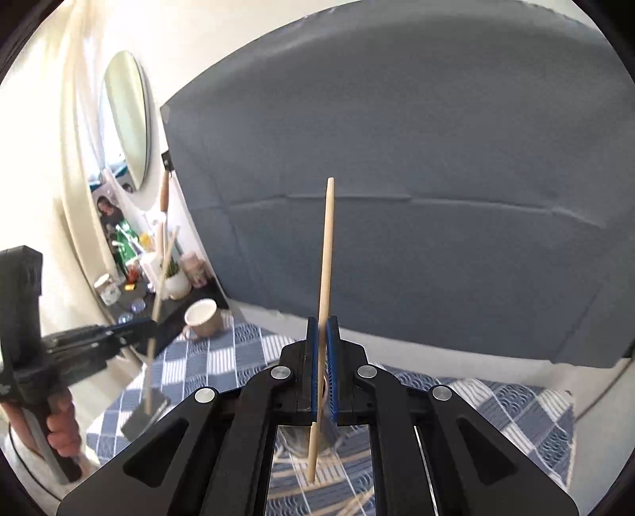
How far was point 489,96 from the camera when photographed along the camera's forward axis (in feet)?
0.592

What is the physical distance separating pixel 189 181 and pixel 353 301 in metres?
0.496

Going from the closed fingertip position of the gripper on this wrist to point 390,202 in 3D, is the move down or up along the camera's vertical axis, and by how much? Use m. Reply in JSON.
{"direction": "up", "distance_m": 0.124}

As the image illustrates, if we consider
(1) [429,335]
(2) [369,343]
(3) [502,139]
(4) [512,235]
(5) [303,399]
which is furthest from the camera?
(2) [369,343]

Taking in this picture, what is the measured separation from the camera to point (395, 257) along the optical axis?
1.228 feet

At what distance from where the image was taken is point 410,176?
0.293 meters

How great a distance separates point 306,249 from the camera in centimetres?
46.2

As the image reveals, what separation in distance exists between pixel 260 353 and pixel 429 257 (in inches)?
16.37

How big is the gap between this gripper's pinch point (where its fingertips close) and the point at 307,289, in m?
0.398

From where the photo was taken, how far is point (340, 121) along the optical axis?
29.8 cm

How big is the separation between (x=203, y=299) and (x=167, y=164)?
1.388 feet

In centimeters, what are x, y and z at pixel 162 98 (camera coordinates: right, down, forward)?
(-40.4, -43.4, 43.1)

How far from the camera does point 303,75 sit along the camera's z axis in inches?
10.92

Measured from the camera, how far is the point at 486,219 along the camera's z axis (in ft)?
0.870

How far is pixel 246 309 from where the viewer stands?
2.397 feet

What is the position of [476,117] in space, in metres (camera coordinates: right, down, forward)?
(0.190, -0.175, 0.206)

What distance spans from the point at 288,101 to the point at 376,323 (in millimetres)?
439

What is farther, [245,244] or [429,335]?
[245,244]

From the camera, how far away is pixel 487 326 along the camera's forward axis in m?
0.347

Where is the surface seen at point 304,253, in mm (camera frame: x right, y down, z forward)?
(-24, -21, 469)

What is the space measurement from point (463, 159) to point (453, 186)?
0.131 feet

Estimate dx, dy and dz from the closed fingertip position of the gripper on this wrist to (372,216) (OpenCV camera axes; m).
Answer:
(0.082, -0.108, 0.227)

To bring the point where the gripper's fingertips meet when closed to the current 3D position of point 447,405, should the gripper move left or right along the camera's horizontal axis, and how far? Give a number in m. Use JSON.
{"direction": "right", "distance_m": 0.037}

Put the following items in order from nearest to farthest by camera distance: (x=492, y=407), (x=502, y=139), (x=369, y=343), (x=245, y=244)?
1. (x=502, y=139)
2. (x=492, y=407)
3. (x=369, y=343)
4. (x=245, y=244)

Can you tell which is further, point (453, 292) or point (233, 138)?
point (233, 138)

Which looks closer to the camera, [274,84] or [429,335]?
[274,84]

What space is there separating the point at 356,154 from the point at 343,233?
5.30 inches
